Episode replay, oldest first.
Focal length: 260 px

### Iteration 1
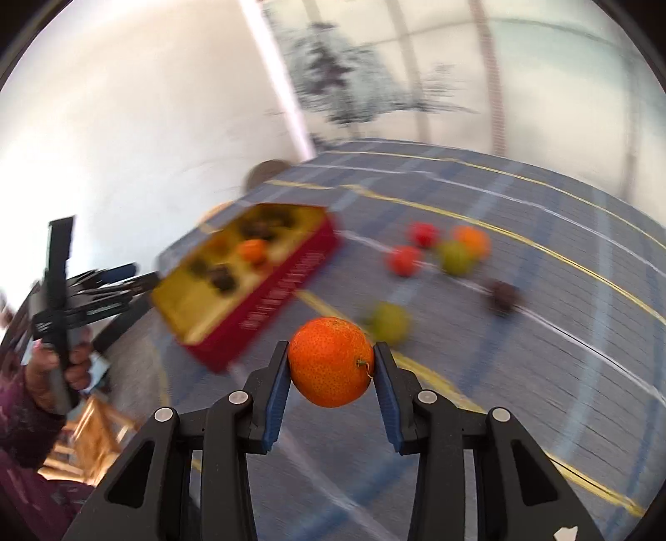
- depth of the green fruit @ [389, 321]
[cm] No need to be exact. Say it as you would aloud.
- Nineteen centimetres
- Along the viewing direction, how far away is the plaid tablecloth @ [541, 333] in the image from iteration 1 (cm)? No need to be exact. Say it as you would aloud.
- Seventeen centimetres

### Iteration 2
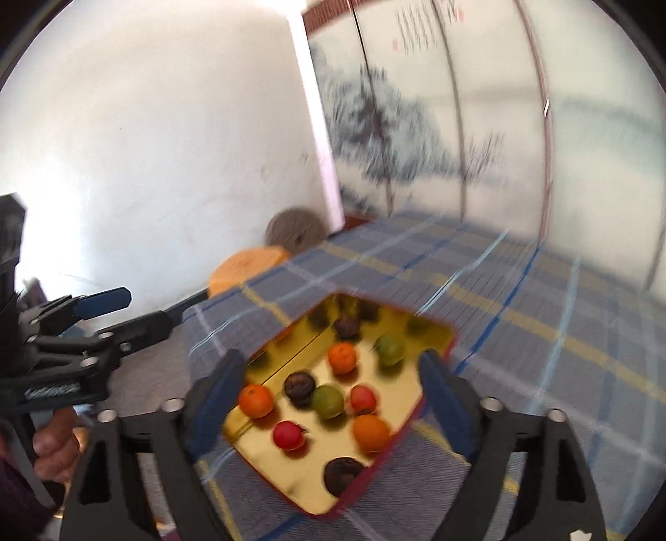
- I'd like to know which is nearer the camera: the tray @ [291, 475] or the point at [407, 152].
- The tray @ [291, 475]
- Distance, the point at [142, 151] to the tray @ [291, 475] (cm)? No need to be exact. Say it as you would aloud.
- One hundred sixty-four centimetres
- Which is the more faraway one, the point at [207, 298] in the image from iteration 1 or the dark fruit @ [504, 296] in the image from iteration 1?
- The point at [207, 298] in the image from iteration 1
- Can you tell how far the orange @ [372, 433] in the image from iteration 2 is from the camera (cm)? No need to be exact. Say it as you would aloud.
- Nineteen centimetres
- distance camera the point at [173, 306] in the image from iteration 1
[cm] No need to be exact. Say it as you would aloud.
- Thirty-three centimetres
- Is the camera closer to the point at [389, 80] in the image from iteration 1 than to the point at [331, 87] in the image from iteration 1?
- Yep
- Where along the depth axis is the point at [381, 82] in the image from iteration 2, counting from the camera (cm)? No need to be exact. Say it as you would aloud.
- One hundred six centimetres
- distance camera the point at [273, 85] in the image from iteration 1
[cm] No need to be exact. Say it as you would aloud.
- One hundred forty-four centimetres
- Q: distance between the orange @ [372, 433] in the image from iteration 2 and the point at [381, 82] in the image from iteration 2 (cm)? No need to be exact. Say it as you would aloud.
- One hundred fifty-two centimetres
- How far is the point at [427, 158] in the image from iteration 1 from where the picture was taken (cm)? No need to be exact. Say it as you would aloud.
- Fifty centimetres
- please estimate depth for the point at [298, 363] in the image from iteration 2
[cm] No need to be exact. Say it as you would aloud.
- Thirty-two centimetres
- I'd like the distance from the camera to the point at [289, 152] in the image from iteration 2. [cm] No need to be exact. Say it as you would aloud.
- One hundred sixty-one centimetres
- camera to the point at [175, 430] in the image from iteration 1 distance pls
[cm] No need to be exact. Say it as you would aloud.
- Six centimetres
